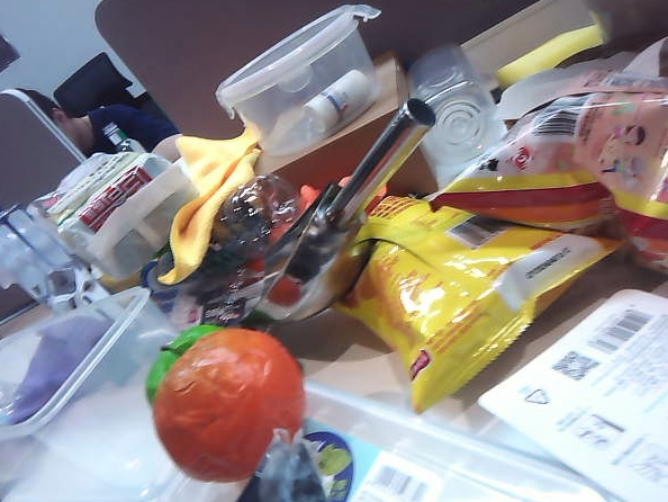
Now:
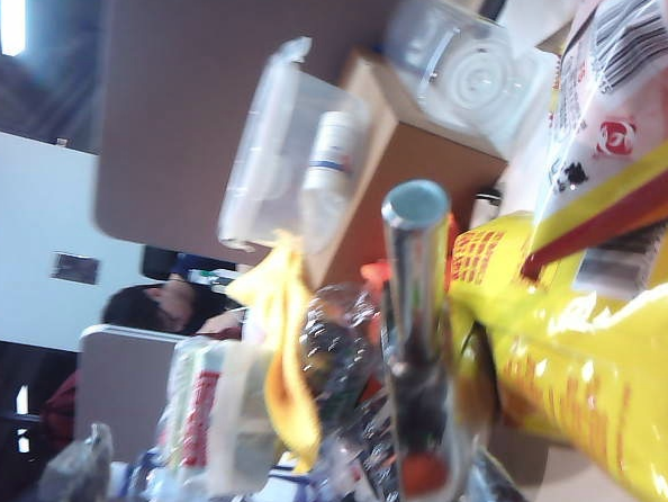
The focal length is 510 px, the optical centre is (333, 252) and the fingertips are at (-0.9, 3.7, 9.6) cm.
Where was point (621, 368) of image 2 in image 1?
[445, 272]
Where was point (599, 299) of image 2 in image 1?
[456, 242]
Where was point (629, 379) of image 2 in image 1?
[446, 278]
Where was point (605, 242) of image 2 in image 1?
[478, 217]
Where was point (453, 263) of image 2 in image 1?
[377, 207]
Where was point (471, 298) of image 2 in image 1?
[378, 225]
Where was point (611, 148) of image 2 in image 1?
[516, 161]
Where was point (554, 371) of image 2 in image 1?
[407, 266]
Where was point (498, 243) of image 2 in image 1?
[415, 205]
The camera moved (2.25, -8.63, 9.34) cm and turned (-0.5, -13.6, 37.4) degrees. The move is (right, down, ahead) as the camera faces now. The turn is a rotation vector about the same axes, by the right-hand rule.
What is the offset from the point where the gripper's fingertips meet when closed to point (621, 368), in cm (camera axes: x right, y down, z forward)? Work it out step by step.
Same point in image 1: (445, 272)
Lens distortion: small
Without the rotation = (445, 272) rotated by (0.5, 13.6, -37.4) degrees = (559, 151)
Shift in y = 151 - 368 = -217 px
Pixels from centre = 151 - 252 = -101 px
Depth = (focal length * move down - pixels from centre * move ahead) / shift = (510 * (-8.63) - (-101) * 9.34) / (-217) = (-4401.3 - (-943.34)) / (-217) = -3457.96 / (-217) = 15.9 cm
Right of the camera = (x - centre x) * depth / focal length = (621 - 333) * 15.9 / 510 = 9.0 cm
Down from the camera = (y - centre y) * depth / focal length = (368 - 252) * 15.9 / 510 = 3.6 cm
From the fingertips = (right, down, depth) - fingertips = (9.0, 3.6, 15.9) - (-0.9, 3.7, 9.6) = (9.9, -0.1, 6.3) cm
Between the fingers? no
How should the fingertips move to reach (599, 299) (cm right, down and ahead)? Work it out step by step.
Same point in image 1: (456, 242)
Lens distortion: small
Without the rotation = (456, 242) rotated by (0.5, 13.6, -37.4) degrees = (549, 117)
Shift in y = 117 - 299 = -182 px
Pixels from centre = 117 - 252 = -135 px
Depth = (focal length * move down - pixels from centre * move ahead) / shift = (510 * (-8.63) - (-135) * 9.34) / (-182) = (-4401.3 - (-1260.9)) / (-182) = -3140.4 / (-182) = 17.3 cm
Right of the camera = (x - centre x) * depth / focal length = (599 - 333) * 17.3 / 510 = 9.0 cm
Down from the camera = (y - centre y) * depth / focal length = (299 - 252) * 17.3 / 510 = 1.6 cm
From the fingertips = (right, down, depth) - fingertips = (9.0, 1.6, 17.3) - (-0.9, 3.7, 9.6) = (9.9, -2.1, 7.7) cm
Between the fingers? no
